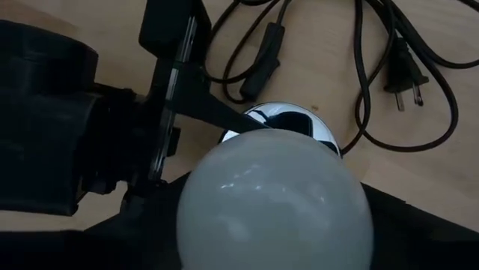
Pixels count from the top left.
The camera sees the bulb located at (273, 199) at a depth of 63 mm.
